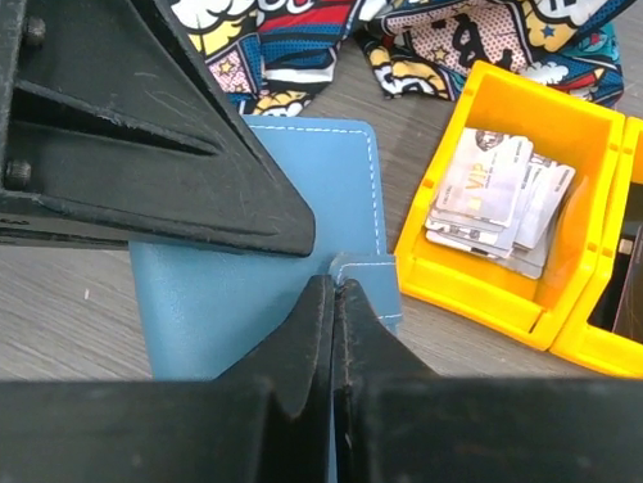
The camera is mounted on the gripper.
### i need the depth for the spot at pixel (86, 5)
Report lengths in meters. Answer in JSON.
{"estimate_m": 0.124}

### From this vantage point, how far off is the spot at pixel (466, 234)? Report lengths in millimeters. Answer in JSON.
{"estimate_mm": 407}

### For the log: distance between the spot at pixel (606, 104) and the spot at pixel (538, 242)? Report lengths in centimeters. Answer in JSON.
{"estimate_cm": 17.8}

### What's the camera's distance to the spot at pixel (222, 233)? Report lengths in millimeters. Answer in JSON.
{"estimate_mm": 135}

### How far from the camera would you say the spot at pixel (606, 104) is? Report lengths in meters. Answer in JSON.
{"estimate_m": 0.495}

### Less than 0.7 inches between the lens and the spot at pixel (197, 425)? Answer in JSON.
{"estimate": false}

